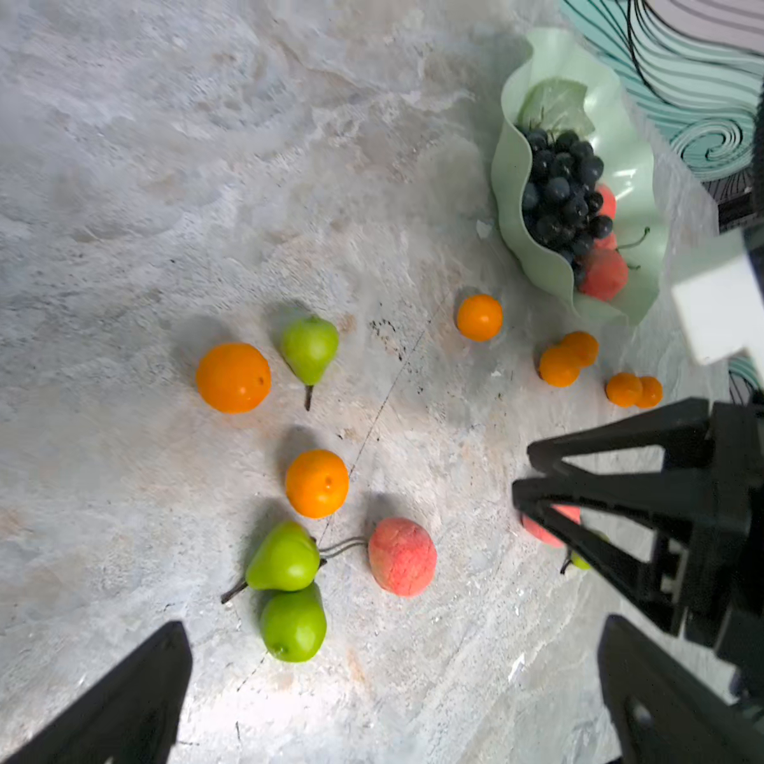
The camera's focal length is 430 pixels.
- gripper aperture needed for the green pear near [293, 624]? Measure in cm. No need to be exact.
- ~3 centimetres
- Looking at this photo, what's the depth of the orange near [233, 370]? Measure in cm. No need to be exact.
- ~19 centimetres
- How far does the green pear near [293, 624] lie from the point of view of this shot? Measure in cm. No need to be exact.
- ~20 centimetres
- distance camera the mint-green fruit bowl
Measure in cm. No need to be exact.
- ~35 centimetres
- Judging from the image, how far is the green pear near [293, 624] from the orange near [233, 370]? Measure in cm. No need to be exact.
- ~11 centimetres
